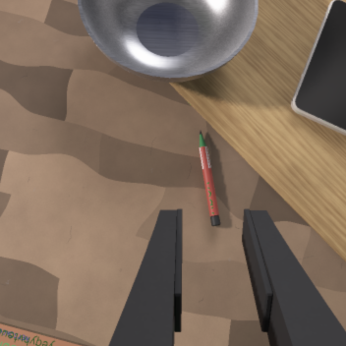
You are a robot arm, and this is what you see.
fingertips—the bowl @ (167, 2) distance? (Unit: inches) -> The bowl @ (167, 2) sits 13.4 in from the gripper's fingertips.
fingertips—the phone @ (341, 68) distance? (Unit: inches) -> The phone @ (341, 68) sits 13.4 in from the gripper's fingertips.
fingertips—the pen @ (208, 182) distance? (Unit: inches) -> The pen @ (208, 182) sits 9.5 in from the gripper's fingertips.
